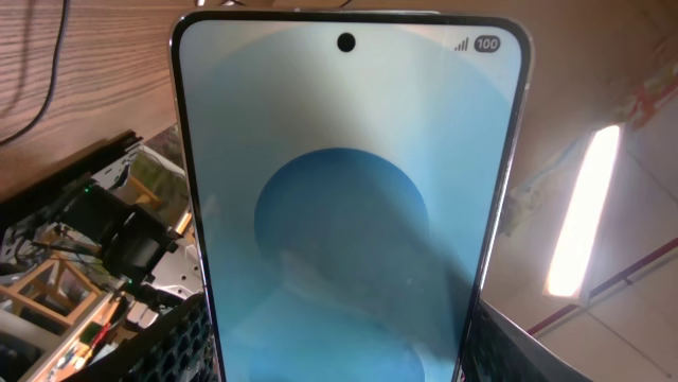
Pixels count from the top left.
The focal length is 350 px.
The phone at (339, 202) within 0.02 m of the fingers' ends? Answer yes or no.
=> no
